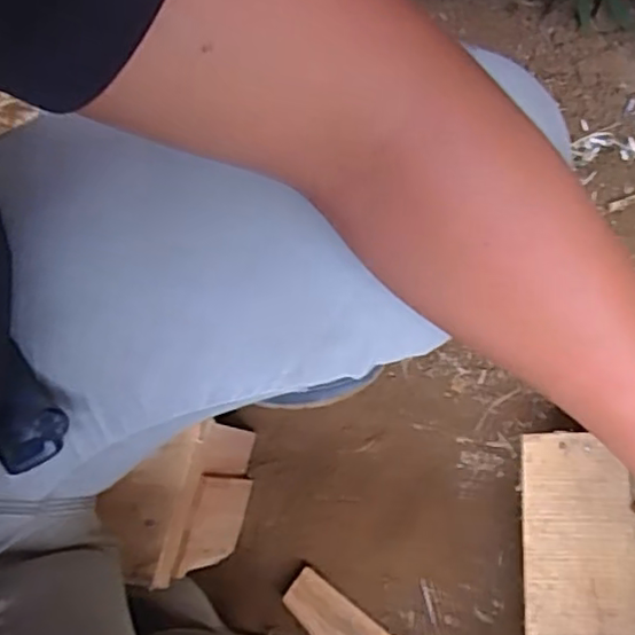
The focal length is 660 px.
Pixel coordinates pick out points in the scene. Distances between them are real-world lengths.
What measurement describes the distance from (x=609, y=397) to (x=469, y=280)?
3.21 inches

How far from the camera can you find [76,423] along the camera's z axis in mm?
420

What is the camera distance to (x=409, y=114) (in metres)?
0.212

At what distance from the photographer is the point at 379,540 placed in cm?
64.4

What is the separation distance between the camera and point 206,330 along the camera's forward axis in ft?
1.180

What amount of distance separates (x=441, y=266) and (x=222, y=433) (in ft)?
1.349

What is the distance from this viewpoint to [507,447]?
654mm

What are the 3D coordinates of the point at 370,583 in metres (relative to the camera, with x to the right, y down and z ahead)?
(0.055, 0.224, 0.638)

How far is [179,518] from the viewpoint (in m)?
0.559

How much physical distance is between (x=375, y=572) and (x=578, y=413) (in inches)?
15.84

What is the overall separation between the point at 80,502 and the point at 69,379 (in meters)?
0.114

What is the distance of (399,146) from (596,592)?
444mm

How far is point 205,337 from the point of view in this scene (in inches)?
14.25

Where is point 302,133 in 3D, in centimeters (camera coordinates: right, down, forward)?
(-0.4, -6.0, 21.1)

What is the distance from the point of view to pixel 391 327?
33.5cm

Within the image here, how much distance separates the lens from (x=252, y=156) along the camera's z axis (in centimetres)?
23.1

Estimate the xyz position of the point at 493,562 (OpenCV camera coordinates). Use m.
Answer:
(0.161, 0.210, 0.618)

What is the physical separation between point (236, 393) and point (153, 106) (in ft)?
0.687
